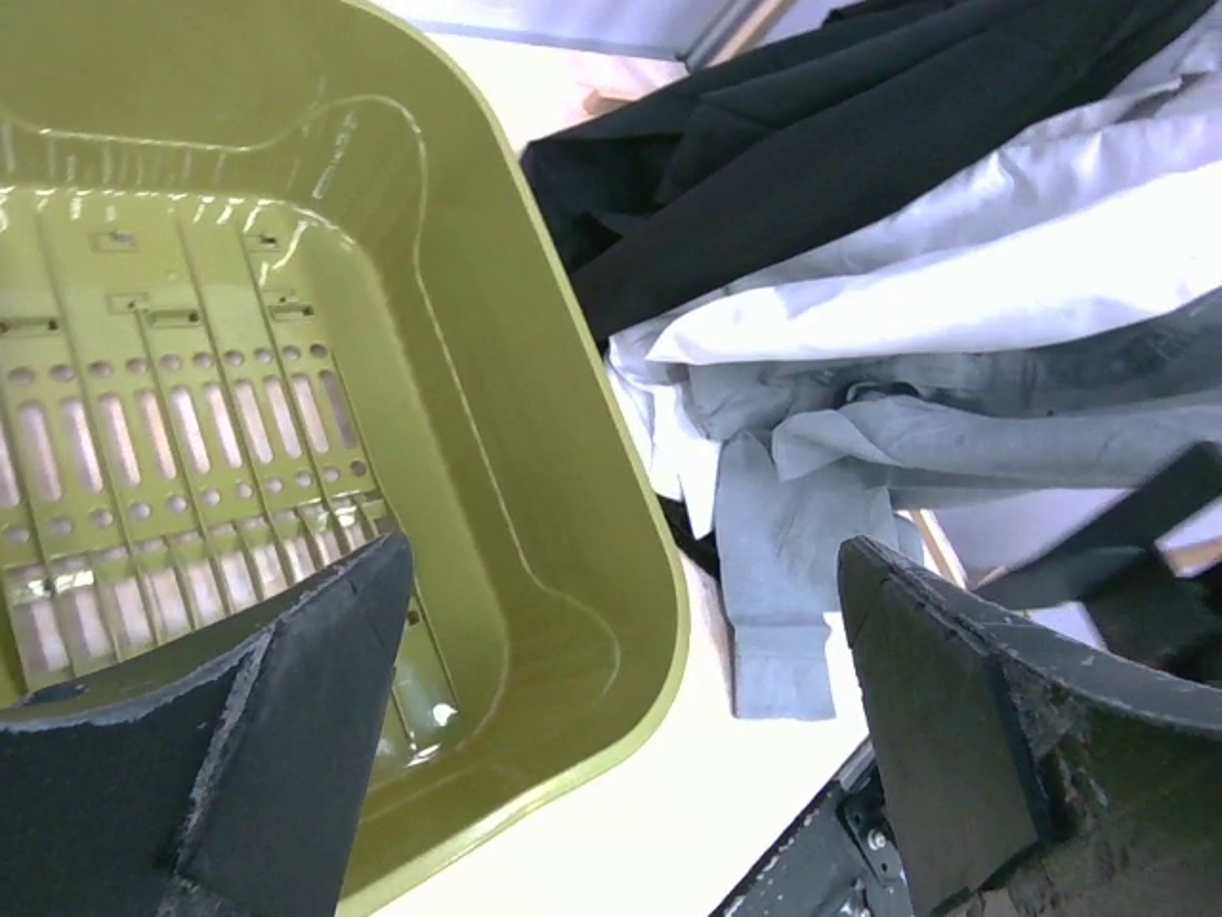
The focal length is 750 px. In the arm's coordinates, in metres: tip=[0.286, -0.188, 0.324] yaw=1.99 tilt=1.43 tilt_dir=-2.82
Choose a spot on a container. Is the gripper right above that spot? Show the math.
Container: at (294, 339)
Spot straight below the gripper: (311, 751)
Gap right in the picture ≈ -0.057 m
Gap up in the picture ≈ 0.225 m
Picture right, in the arm's axes = (cos(yaw), sin(yaw)) = (cos(1.99), sin(1.99)) = (-0.407, 0.913)
Picture up, in the arm's axes = (-sin(yaw), cos(yaw)) = (-0.913, -0.407)
Move = gap right × picture right + gap up × picture up = -0.057 × (-0.407, 0.913) + 0.225 × (-0.913, -0.407) = (-0.182, -0.144) m
New position = tip + move = (0.286, -0.188) + (-0.182, -0.144) = (0.104, -0.332) m
Distance to move = √((-0.182)² + (-0.144)²) = 0.232 m
Lined up (within 0.02 m)? 0.232 ≥ 0.02, so no
